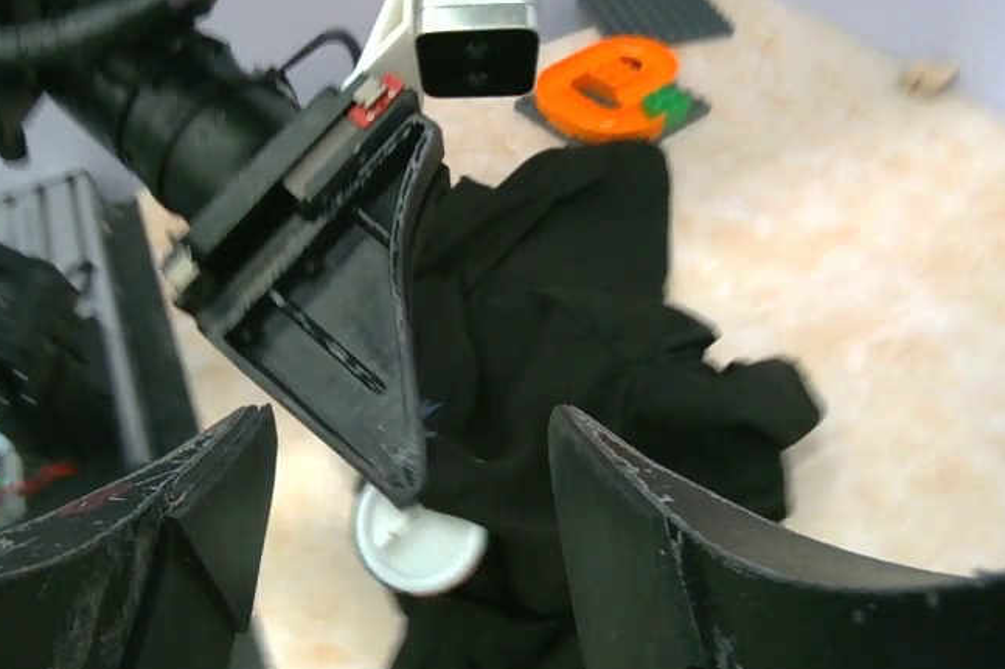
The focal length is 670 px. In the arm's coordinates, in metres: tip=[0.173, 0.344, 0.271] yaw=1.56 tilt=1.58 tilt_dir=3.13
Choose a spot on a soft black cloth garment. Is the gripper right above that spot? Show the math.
Soft black cloth garment: at (547, 326)
Where the gripper would land: (434, 555)
Offset right in the picture ~ 0.067 m
Offset up in the picture ~ 0.209 m
Picture right, in the arm's axes = (cos(yaw), sin(yaw)) = (cos(1.56), sin(1.56)) = (0.011, 1.000)
Picture up, in the arm's axes = (-sin(yaw), cos(yaw)) = (-1.000, 0.011)
Move = offset right * picture right + offset up * picture up = 0.067 * (0.011, 1.000) + 0.209 * (-1.000, 0.011) = (-0.208, 0.069) m
Goal = tip + move = (0.173, 0.344) + (-0.208, 0.069) = (-0.035, 0.413) m
Distance to move = sqrt((-0.208)**2 + 0.069**2) = 0.219 m
Lined up (within 0.02 m)? 0.219 >= 0.02, so no
